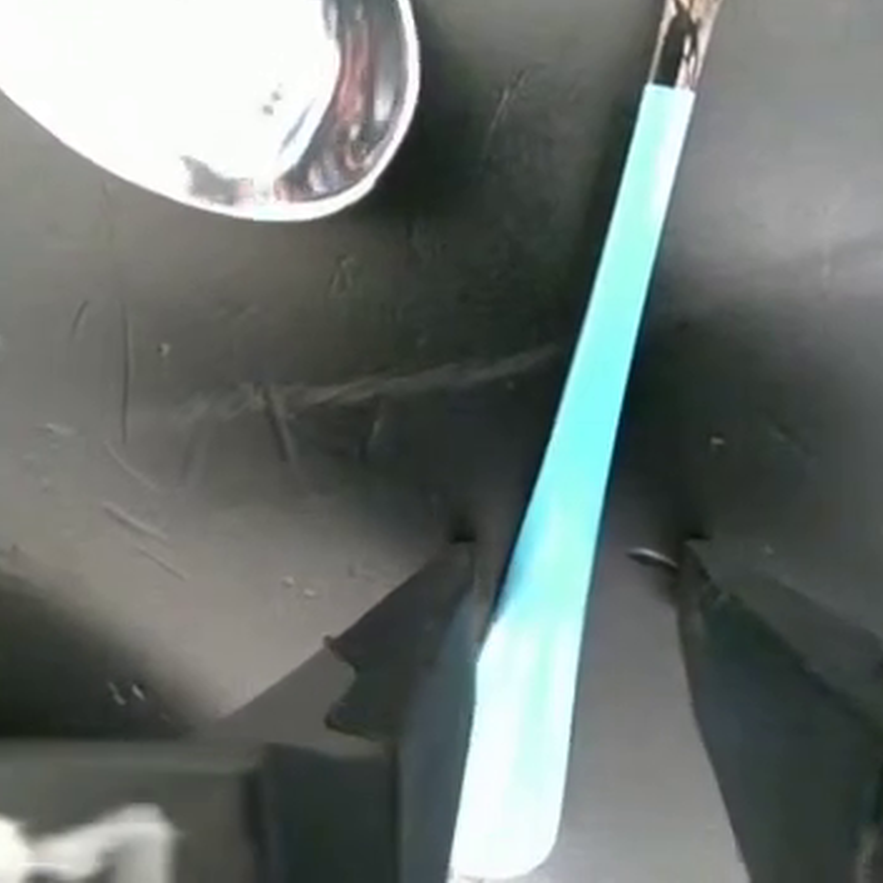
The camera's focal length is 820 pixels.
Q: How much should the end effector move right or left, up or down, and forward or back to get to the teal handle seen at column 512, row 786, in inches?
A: left: 0.3 inches, down: 0.8 inches, back: 0.7 inches
